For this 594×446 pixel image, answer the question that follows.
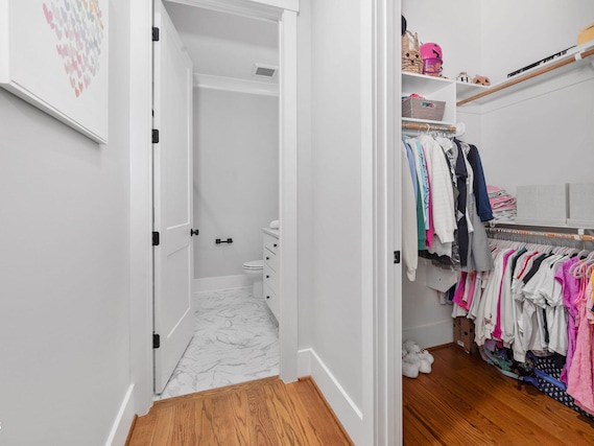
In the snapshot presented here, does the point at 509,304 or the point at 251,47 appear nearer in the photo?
the point at 509,304

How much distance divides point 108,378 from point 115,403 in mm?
160

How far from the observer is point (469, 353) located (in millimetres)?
2087

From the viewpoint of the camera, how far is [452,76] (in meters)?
2.19

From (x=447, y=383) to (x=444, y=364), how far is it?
9.7 inches

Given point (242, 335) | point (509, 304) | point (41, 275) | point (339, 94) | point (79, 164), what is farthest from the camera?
point (242, 335)

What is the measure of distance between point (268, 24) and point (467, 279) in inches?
101

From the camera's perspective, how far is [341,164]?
4.64ft

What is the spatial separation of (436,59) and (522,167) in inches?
37.5

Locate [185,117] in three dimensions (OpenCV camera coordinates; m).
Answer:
(-0.83, -0.78, 2.14)

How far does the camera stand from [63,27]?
795 mm

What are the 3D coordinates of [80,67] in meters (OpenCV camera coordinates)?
(-0.67, -0.48, 0.90)

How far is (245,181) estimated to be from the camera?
3792 millimetres

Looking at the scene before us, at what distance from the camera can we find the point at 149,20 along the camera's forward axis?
154cm

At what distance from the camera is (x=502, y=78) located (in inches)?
82.9

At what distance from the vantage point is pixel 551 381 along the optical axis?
1602 mm

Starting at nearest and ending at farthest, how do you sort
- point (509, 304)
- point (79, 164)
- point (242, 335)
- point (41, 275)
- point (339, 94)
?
point (41, 275)
point (79, 164)
point (339, 94)
point (509, 304)
point (242, 335)

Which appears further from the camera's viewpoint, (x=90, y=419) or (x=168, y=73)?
(x=168, y=73)

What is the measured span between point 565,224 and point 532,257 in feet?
0.79

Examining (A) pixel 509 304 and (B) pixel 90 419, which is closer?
(B) pixel 90 419

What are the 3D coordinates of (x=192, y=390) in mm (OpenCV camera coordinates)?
(-615, 984, 1703)

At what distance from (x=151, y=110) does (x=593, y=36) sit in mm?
2371

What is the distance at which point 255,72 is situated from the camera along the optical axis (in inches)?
131
